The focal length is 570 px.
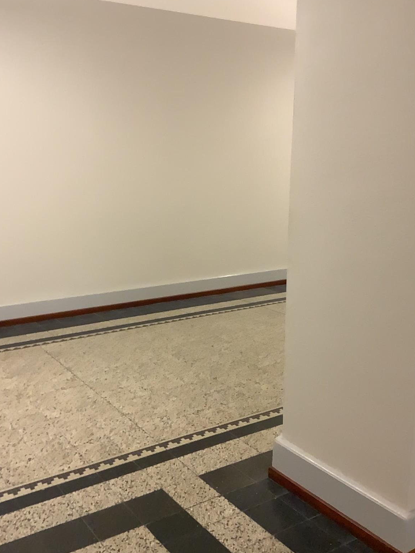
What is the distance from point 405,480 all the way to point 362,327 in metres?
0.60

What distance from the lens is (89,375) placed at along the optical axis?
13.4 ft

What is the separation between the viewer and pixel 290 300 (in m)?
2.56

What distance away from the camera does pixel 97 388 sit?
3848 millimetres

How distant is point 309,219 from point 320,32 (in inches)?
29.3

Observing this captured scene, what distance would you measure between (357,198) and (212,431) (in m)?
1.67

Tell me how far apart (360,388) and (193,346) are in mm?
2610

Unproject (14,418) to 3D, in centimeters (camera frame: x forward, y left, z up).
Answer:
(338, 115, -85)

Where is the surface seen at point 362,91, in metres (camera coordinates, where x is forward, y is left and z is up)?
(2.12, -0.57, 0.68)

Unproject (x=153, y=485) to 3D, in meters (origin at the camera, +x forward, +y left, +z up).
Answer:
(2.69, 0.25, -0.99)

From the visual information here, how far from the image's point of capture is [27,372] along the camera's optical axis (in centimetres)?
412

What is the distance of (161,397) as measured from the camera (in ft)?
12.2

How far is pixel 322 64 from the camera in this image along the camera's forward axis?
7.50ft

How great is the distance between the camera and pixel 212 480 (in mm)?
2742

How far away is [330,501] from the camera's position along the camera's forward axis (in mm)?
2452

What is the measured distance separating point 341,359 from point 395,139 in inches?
35.2

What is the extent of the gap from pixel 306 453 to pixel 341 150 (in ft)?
4.40

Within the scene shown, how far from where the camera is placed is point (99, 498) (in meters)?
2.58
